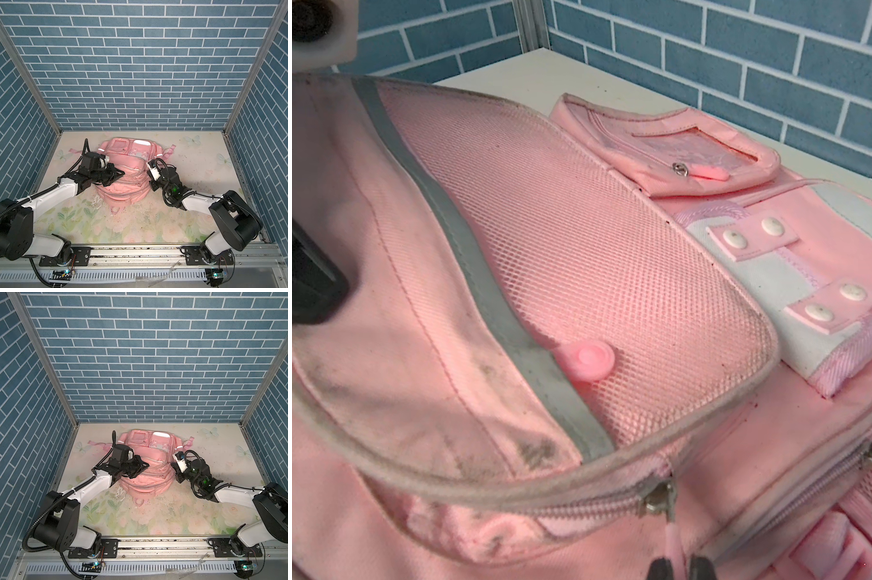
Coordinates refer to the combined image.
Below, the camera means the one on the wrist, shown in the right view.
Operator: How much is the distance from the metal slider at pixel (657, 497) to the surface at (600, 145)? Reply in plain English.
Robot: That's roughly 21.2 centimeters.
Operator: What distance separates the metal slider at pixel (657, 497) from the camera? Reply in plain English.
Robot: 11.0 centimeters, roughly.
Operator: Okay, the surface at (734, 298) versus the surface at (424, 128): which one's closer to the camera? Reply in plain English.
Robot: Pretty sure it's the surface at (734, 298).
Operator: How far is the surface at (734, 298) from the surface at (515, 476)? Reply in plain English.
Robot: The distance is about 10.3 centimeters.
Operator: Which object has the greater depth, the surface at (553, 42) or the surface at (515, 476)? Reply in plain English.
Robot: Farther: the surface at (553, 42)
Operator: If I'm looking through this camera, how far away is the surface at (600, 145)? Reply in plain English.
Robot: Looks like 27.5 centimeters.
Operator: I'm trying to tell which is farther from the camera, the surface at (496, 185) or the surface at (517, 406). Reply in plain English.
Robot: The surface at (496, 185) is more distant.
